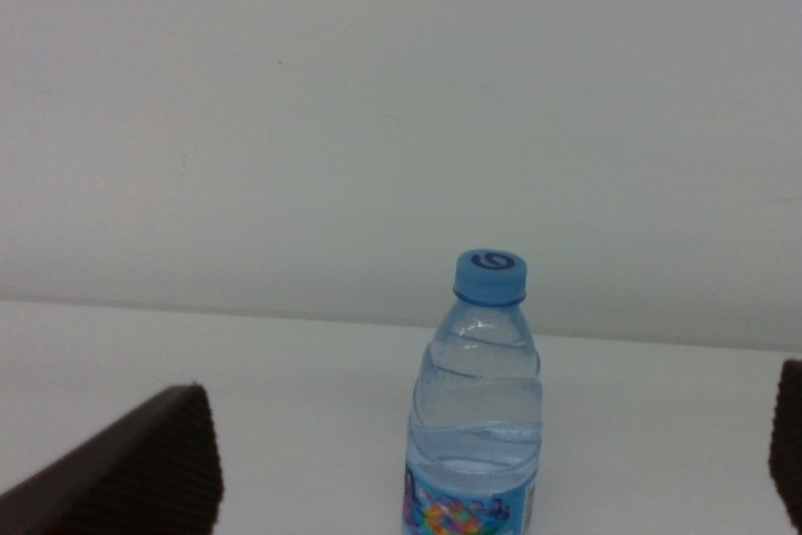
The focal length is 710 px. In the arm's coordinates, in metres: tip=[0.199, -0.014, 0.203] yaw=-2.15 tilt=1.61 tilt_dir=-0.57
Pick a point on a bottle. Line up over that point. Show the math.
Bottle: at (475, 403)
Spot straight below the gripper: below the picture
Offset right in the picture: about 0.007 m
Offset up in the picture: about 0.207 m
Picture right, in the arm's axes = (cos(yaw), sin(yaw)) = (cos(-2.15), sin(-2.15)) = (-0.547, -0.837)
Picture up, in the arm's axes = (-sin(yaw), cos(yaw)) = (0.837, -0.547)
Move = offset right * picture right + offset up * picture up = 0.007 * (-0.547, -0.837) + 0.207 * (0.837, -0.547) = (0.169, -0.119) m
Target = tip + move = (0.199, -0.014) + (0.169, -0.119) = (0.368, -0.133) m
Distance to move = sqrt(0.169^2 + (-0.119)^2) = 0.207 m
Lined up already (within 0.02 m)? 0.207 >= 0.02, so no
